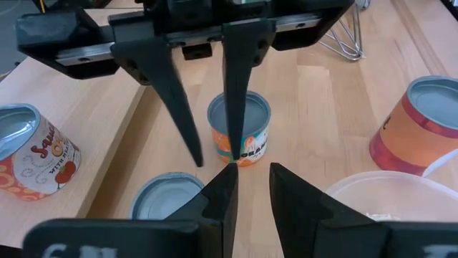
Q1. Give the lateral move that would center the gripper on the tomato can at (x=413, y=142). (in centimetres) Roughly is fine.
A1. right: 15 cm

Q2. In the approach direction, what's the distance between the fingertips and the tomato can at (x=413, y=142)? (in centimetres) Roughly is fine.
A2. 9 cm

